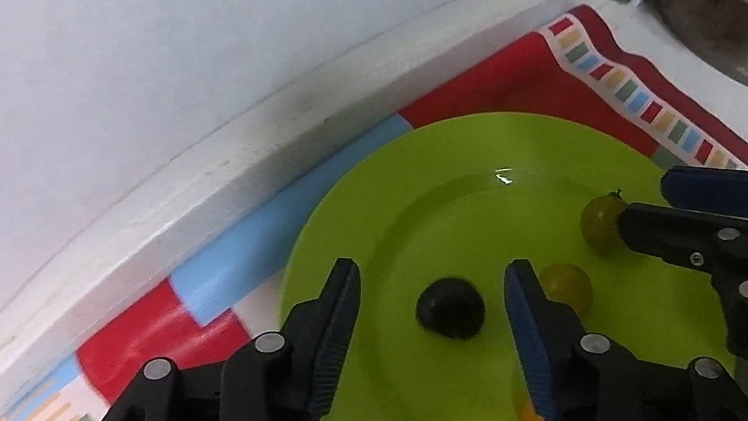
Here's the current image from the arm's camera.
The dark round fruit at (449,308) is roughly 0.028 m across.
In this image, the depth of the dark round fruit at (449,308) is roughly 0.151 m.
